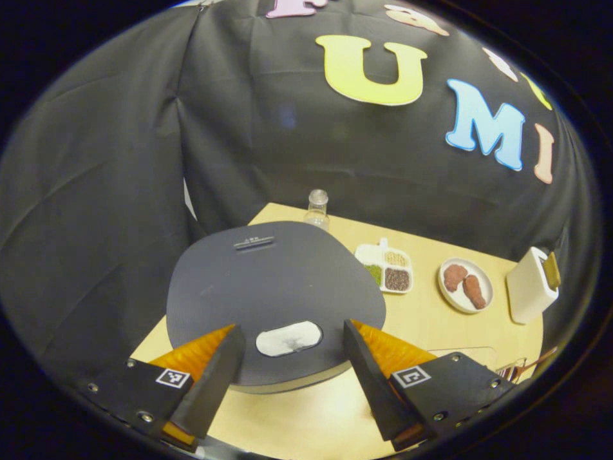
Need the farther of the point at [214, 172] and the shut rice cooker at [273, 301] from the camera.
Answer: The point at [214, 172].
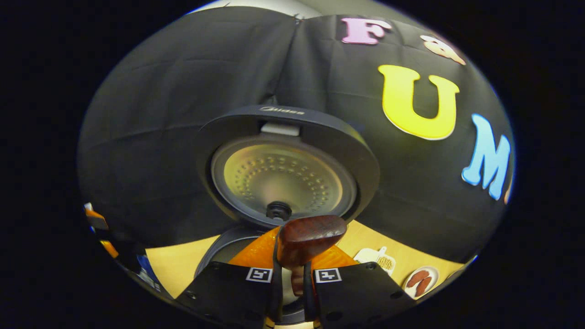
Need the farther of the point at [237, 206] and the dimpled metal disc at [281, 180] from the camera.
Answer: The point at [237, 206].
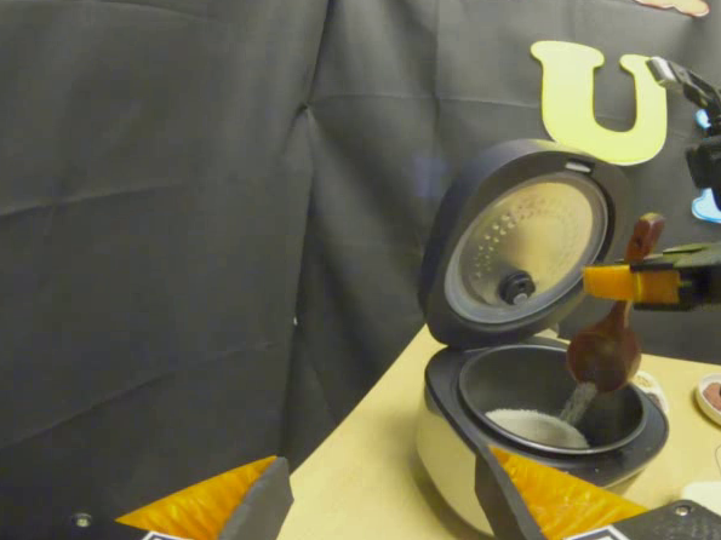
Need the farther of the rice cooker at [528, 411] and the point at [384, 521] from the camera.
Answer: The rice cooker at [528, 411].
